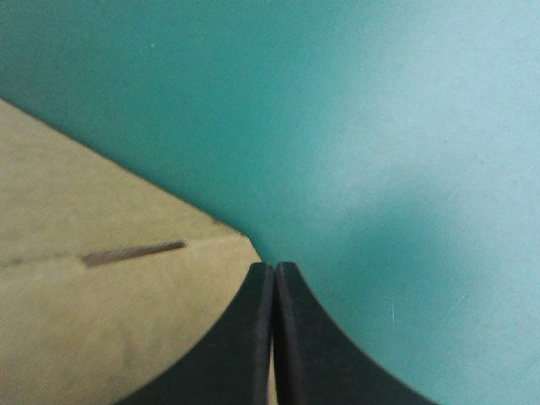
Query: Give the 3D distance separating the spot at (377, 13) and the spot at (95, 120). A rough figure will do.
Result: 19 centimetres.
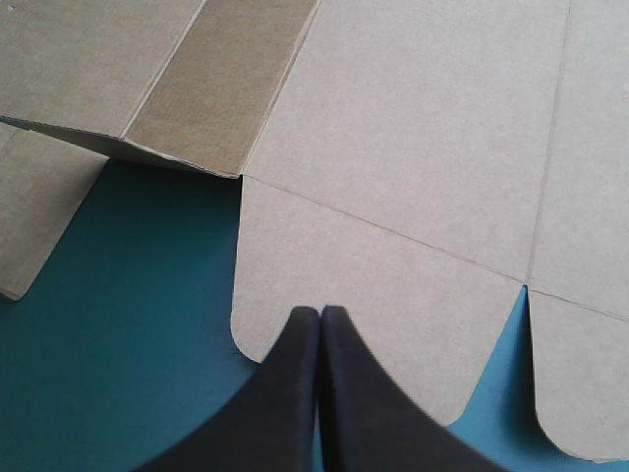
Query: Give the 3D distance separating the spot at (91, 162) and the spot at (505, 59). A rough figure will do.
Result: 31 centimetres.
